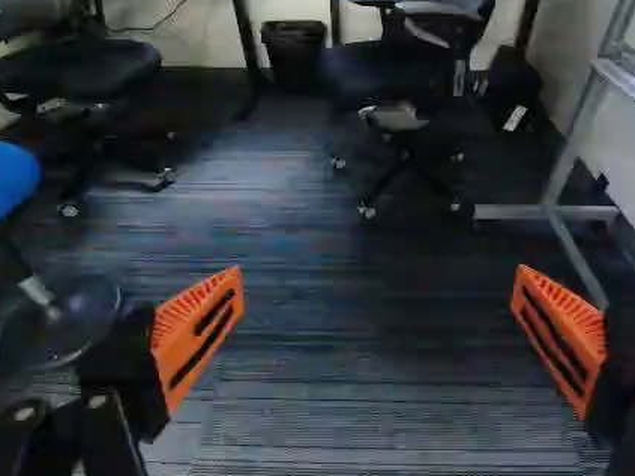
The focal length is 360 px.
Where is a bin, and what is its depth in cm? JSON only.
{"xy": [294, 53], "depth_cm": 212.3}
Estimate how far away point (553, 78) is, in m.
1.894
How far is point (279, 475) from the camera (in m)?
0.794
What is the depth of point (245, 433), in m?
0.858
